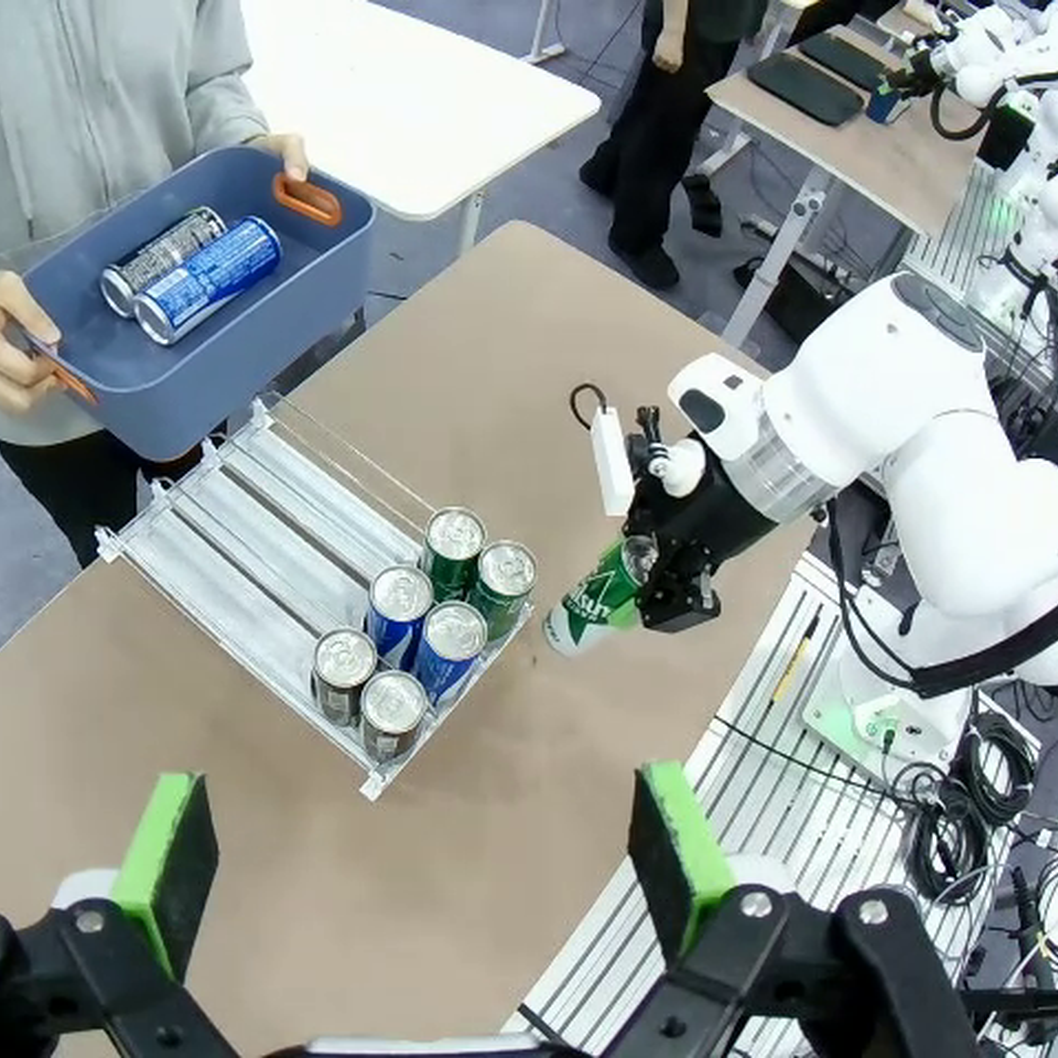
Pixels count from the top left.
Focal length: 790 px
the green can at (501, 589) range from camera	65.5 centimeters
width (the green can at (501, 589))	4.6 centimeters
deeper object, the blue bin at (159, 397) vs the blue can at (228, 265)	The blue can
